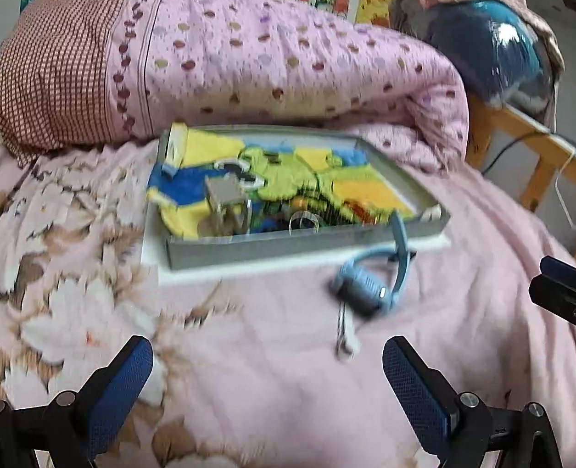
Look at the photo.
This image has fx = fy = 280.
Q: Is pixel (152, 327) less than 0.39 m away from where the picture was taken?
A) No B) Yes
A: B) Yes
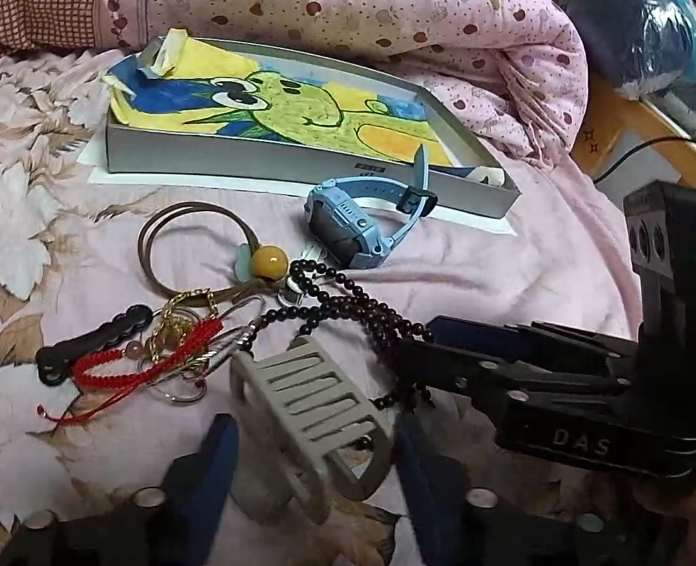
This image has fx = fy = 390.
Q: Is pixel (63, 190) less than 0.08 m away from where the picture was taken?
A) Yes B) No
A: B) No
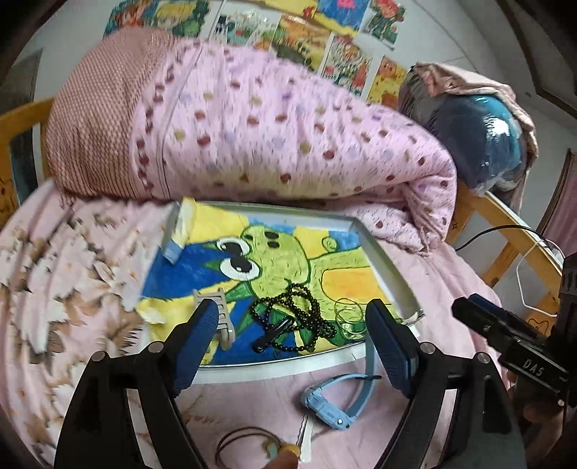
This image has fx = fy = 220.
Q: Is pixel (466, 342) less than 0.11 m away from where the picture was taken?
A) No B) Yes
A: A) No
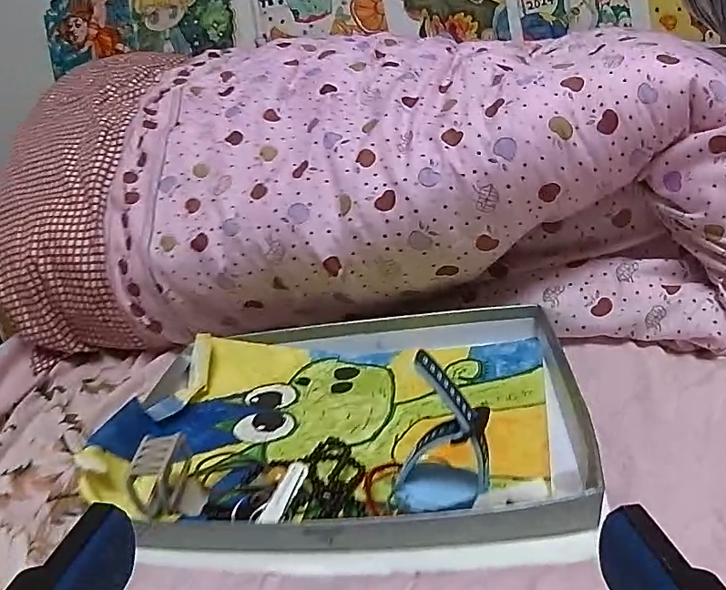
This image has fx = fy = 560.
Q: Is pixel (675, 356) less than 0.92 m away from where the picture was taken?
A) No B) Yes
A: B) Yes
